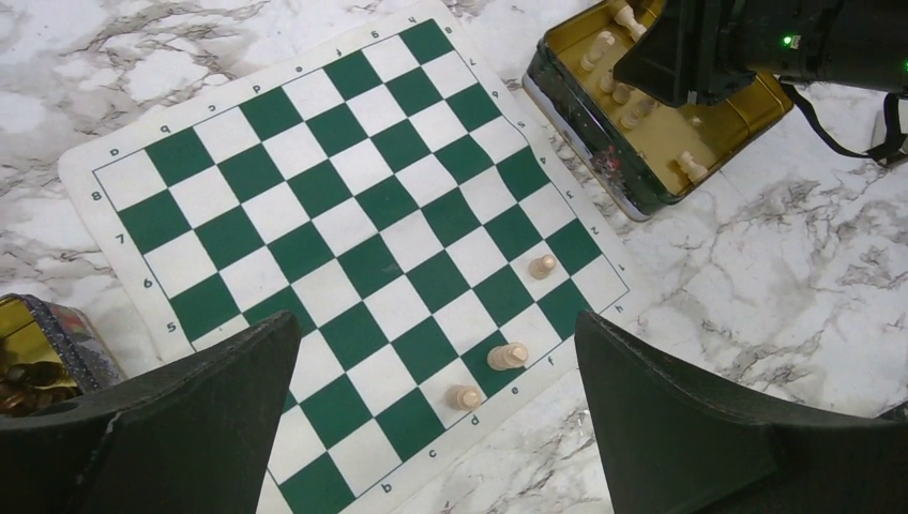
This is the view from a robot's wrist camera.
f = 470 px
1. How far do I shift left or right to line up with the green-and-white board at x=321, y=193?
9.6 centimetres to the left
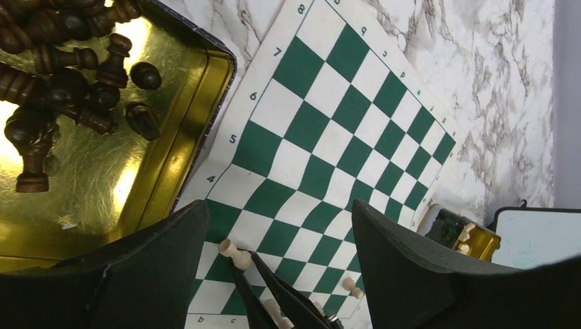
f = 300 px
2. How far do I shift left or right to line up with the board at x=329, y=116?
4.2 centimetres to the right
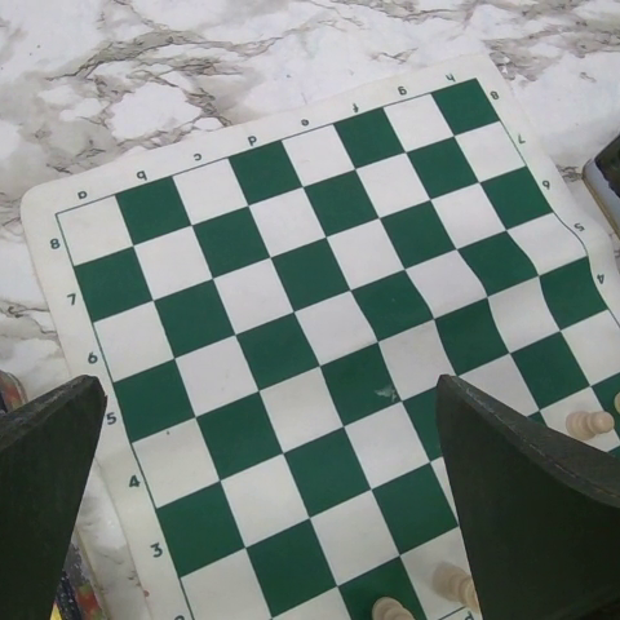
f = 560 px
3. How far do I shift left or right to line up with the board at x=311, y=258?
1.9 centimetres to the right
